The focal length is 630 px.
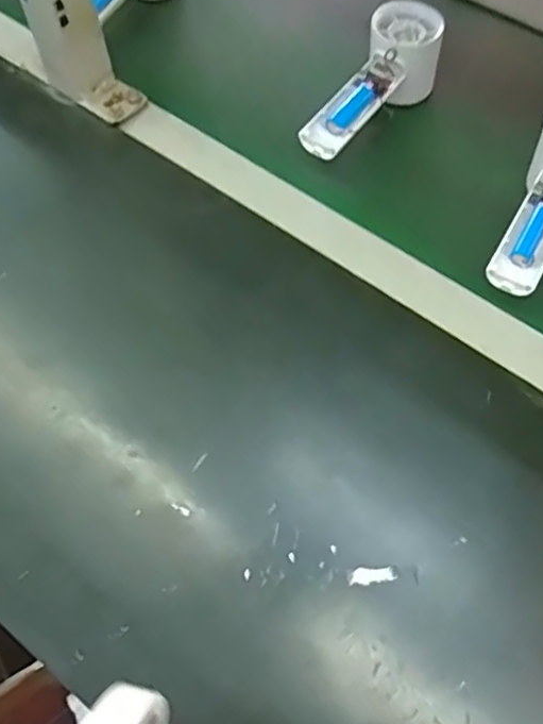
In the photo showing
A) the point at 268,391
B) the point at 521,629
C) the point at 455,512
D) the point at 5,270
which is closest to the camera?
the point at 521,629

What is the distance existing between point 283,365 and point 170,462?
0.096 m

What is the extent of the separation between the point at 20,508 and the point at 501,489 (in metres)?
0.285

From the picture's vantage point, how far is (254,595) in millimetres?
344

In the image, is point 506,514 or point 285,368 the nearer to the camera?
point 506,514

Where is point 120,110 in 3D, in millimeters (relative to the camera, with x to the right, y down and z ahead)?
(-119, -201, 537)

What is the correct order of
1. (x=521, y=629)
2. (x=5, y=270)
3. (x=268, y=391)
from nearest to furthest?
(x=521, y=629), (x=268, y=391), (x=5, y=270)

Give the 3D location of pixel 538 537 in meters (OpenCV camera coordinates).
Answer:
(0.153, 0.101, 0.341)

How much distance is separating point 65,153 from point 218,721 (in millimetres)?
416

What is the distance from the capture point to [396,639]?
0.325 m

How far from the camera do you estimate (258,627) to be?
1.100ft

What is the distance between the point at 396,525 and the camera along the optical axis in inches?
13.97

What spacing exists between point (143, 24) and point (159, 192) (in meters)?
0.217

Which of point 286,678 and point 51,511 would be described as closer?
point 286,678

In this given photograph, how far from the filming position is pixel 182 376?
0.425m

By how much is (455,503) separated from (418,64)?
14.20 inches

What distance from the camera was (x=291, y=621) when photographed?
335 mm

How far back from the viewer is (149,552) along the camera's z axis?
14.34 inches

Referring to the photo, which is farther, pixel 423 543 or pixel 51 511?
pixel 51 511

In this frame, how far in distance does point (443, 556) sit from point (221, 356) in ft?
0.636

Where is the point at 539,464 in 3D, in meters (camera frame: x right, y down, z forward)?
(0.162, 0.062, 0.361)

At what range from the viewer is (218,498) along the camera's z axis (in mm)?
375

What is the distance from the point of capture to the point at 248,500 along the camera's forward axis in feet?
1.221
